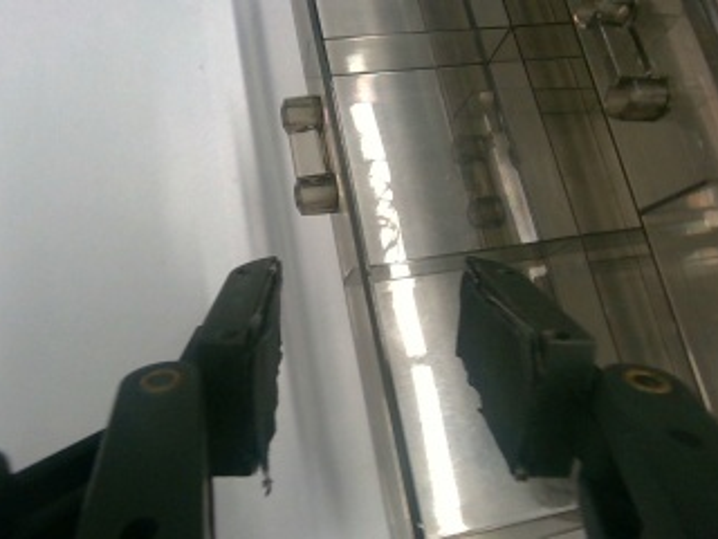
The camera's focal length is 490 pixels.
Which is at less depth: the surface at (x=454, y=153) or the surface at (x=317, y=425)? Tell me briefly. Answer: It looks like the surface at (x=317, y=425) is nearer.
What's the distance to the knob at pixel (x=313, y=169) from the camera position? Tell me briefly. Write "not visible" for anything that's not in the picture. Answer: Its depth is about 126 millimetres.
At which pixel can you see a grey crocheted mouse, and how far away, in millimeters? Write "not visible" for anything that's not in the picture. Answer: not visible
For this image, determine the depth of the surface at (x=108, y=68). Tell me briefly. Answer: 180 millimetres from the camera.
